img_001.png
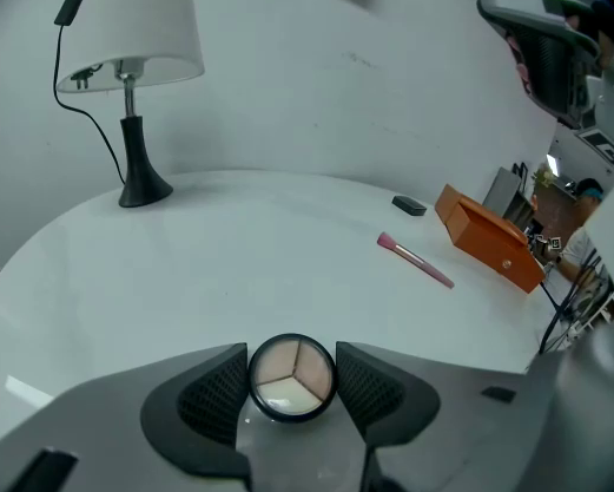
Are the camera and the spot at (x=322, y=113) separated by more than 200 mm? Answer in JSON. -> {"answer": true}
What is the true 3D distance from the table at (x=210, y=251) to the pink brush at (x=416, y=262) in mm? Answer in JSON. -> {"answer_mm": 246}
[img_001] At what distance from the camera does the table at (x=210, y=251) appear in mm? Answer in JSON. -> {"answer_mm": 165}
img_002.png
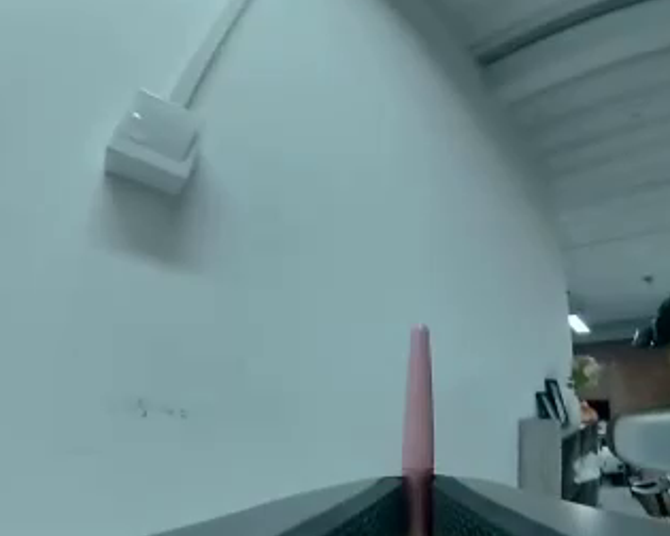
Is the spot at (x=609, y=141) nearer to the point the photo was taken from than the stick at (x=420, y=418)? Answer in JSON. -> {"answer": false}
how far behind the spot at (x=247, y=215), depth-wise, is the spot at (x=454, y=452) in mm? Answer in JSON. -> {"answer_mm": 152}
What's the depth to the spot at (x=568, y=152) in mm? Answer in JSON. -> {"answer_mm": 1701}
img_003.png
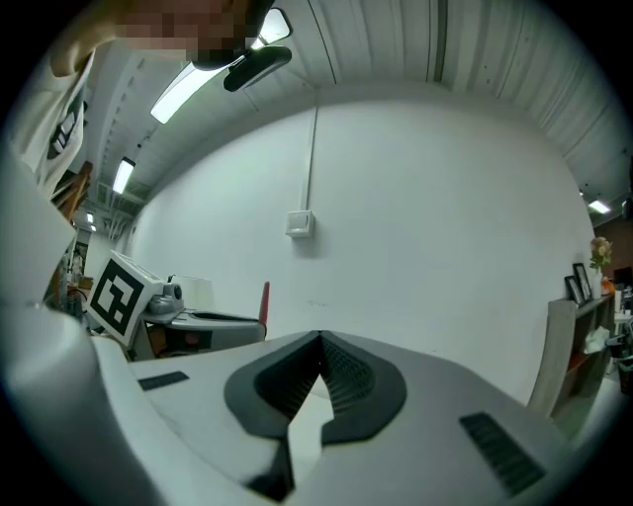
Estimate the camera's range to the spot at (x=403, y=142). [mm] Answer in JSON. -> {"answer_mm": 486}
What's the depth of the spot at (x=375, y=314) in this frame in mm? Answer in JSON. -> {"answer_mm": 402}
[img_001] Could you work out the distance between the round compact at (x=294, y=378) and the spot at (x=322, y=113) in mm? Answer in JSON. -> {"answer_mm": 491}
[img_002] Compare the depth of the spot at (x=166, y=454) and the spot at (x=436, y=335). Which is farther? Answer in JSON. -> {"answer": "spot at (x=436, y=335)"}
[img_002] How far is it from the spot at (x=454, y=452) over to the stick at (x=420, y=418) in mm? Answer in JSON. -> {"answer_mm": 605}
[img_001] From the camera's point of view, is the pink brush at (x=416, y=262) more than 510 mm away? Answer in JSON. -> {"answer": false}
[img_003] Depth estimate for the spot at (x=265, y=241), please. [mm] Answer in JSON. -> {"answer_mm": 565}
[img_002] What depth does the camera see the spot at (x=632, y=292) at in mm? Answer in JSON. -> {"answer_mm": 3284}
